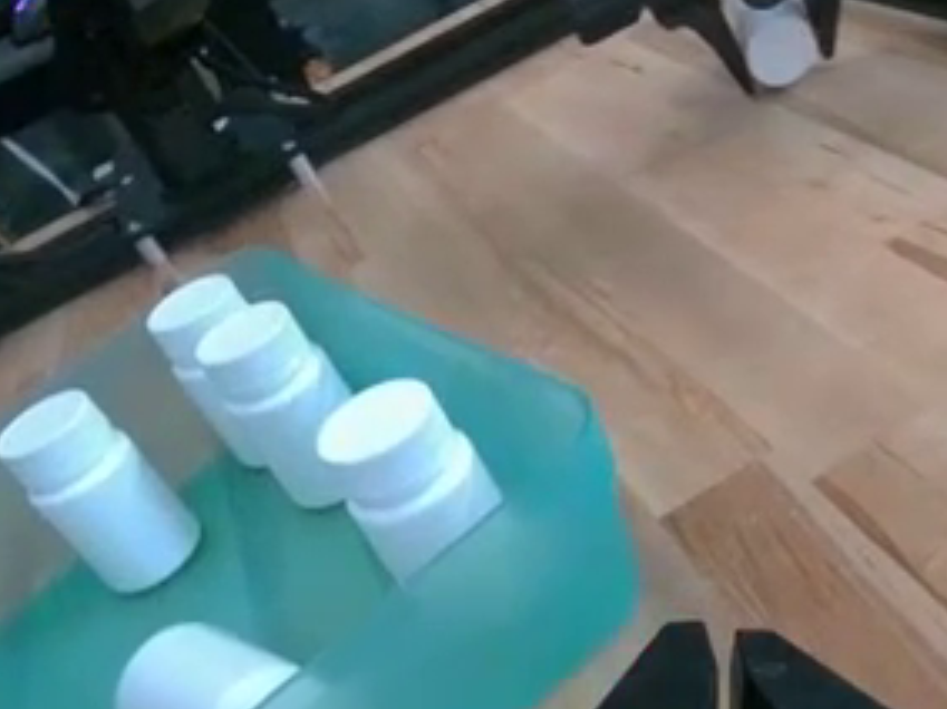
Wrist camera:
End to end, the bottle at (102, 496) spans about 7.6 cm.
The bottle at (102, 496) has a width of 3.7 cm.
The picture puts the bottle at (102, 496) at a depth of 37.9 cm.
